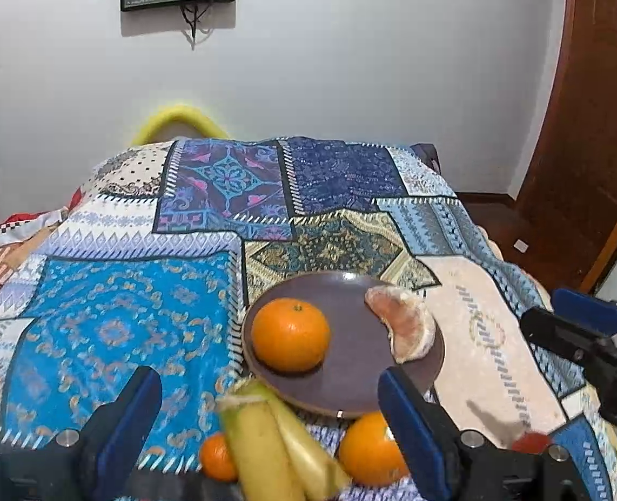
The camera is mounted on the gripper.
Depth reading at the peeled citrus segment located at (403, 324)?
Answer:
31.3 centimeters.
camera to the bedspread located at (119, 324) distance pls
Answer:
27.5 centimeters.
Distance of the dark purple plate located at (346, 383) from the lens?
Answer:
27.0 centimeters.
Which sits further from the lens, pixel (432, 237) or the whole orange located at (290, 334)?
Answer:
Pixel (432, 237).
What's the camera's distance to pixel (142, 21)?
Answer:
86.2 centimeters.
